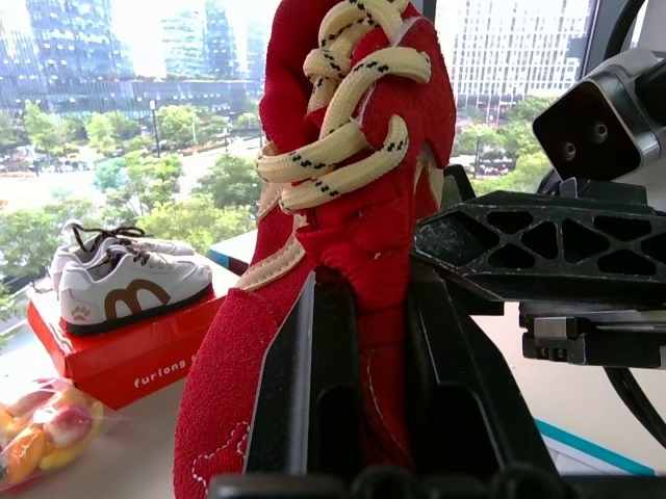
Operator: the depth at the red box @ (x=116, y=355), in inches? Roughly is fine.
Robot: 14
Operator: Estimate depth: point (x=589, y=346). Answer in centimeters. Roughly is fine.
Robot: 13
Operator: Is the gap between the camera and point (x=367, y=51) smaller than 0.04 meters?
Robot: No
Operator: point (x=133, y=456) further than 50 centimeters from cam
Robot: No
